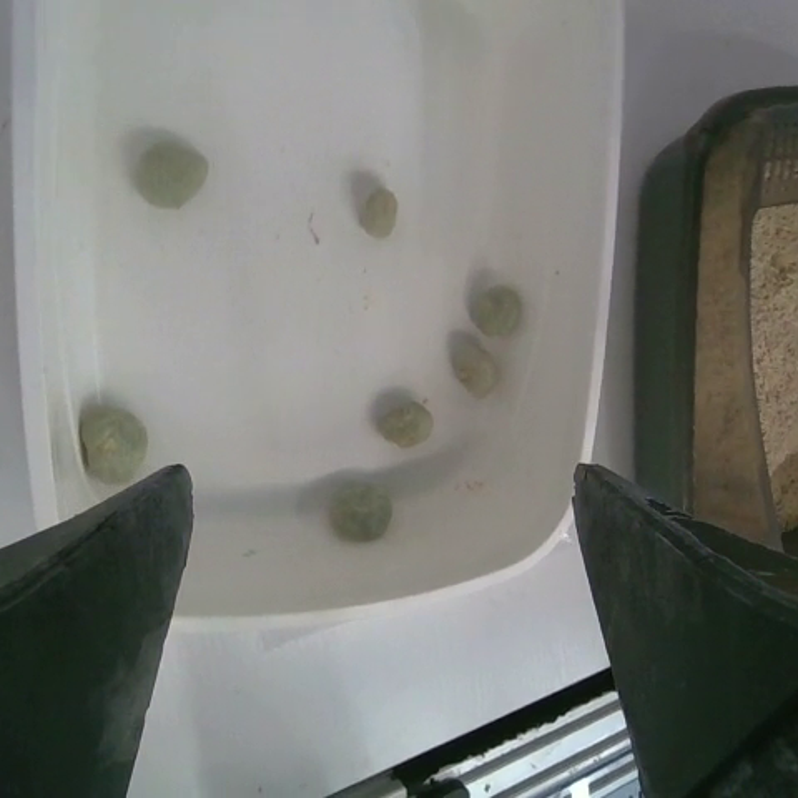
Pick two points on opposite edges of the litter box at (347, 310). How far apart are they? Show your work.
True size ≈ 27.6 cm
Edge pixels: (19, 310), (605, 310)
Apparent size = 605 - 19 = 586 px
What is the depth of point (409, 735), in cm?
42.9
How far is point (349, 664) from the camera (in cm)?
40.1
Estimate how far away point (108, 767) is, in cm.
10.5
